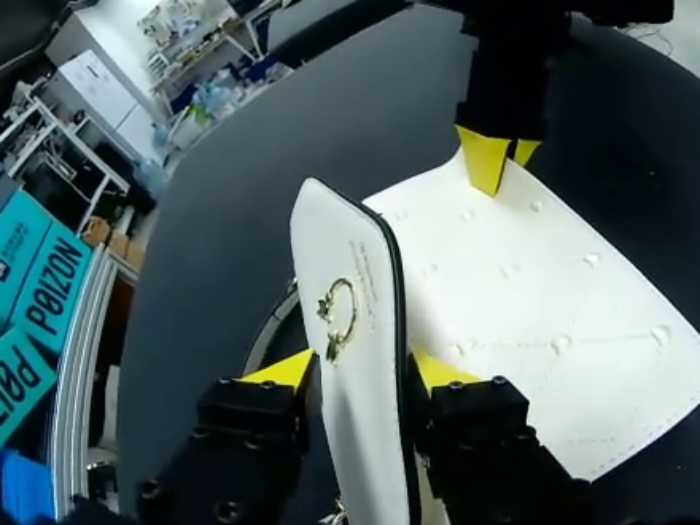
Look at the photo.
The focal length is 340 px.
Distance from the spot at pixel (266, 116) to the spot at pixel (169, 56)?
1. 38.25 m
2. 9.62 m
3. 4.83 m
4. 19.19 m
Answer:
3. 4.83 m
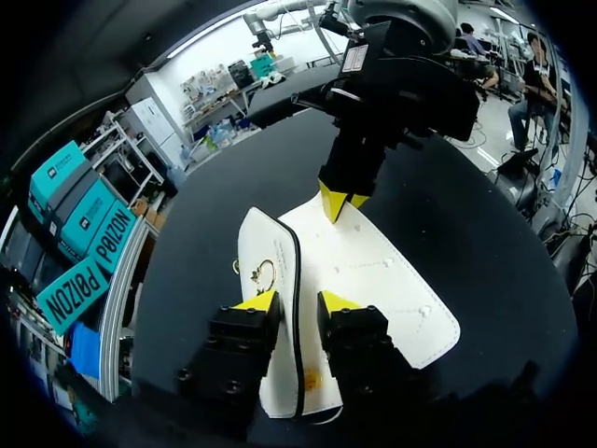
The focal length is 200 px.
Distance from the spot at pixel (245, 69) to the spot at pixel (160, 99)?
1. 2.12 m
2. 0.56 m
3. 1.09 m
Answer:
1. 2.12 m
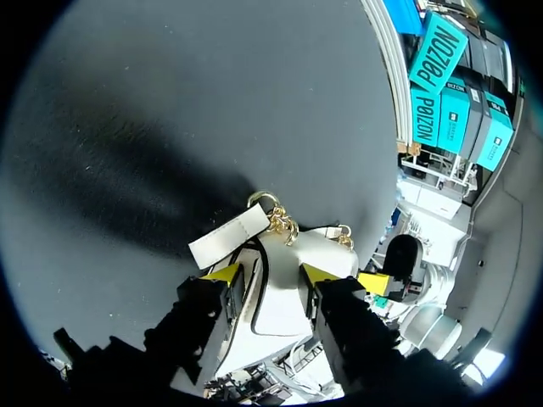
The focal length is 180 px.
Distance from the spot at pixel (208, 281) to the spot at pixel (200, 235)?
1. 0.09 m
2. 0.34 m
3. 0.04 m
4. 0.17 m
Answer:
3. 0.04 m
